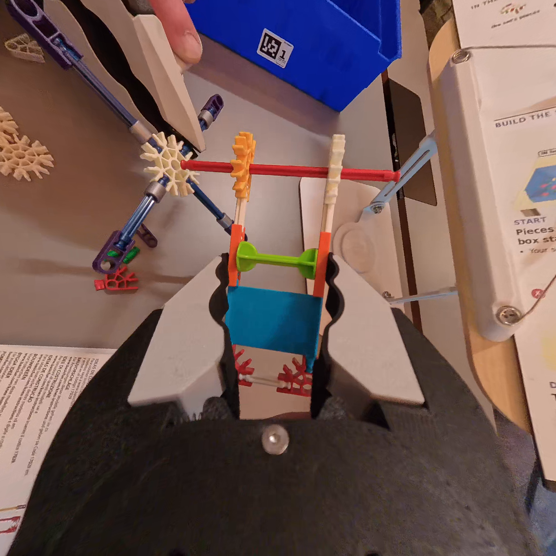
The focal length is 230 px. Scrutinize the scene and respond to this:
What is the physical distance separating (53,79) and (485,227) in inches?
14.77

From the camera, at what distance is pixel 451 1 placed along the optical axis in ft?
0.670

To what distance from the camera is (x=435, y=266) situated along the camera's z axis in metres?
0.412

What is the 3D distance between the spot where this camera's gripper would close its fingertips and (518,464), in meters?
2.973

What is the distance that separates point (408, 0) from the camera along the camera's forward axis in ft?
1.823

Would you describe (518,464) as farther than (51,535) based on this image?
Yes

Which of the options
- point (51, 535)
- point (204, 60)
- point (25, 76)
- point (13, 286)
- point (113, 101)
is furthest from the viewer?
point (204, 60)

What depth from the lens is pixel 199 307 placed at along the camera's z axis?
90mm

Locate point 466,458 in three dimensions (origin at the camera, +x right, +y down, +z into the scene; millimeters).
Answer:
(41, 39, 50)

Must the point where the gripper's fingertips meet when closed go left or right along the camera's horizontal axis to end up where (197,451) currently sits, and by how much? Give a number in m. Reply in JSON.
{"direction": "left", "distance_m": 0.017}

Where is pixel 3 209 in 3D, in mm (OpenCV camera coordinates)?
(-216, -54, 184)

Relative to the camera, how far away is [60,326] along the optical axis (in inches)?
7.31

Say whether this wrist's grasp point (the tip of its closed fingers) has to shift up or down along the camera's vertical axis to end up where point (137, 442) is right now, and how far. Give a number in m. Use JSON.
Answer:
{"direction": "down", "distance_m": 0.052}

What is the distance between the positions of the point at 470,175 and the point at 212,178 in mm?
235

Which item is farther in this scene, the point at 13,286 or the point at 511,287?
the point at 13,286

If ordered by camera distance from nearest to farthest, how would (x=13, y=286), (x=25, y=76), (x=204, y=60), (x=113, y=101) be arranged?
(x=113, y=101), (x=13, y=286), (x=25, y=76), (x=204, y=60)

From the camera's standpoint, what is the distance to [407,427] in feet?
0.181

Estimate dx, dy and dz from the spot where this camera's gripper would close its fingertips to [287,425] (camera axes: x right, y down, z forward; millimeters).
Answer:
(2, 48, -100)

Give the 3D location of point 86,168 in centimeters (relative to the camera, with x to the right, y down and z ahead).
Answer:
(-17.5, -10.0, 21.3)

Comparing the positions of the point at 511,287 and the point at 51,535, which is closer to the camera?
the point at 51,535

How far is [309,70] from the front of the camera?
0.318 m

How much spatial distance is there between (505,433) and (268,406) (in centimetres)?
248.9

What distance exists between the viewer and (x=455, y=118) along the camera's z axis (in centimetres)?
17.3

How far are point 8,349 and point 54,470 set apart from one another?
181 mm

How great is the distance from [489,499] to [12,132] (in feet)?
1.115

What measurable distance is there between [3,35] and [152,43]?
215 mm

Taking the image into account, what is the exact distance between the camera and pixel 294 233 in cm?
29.8
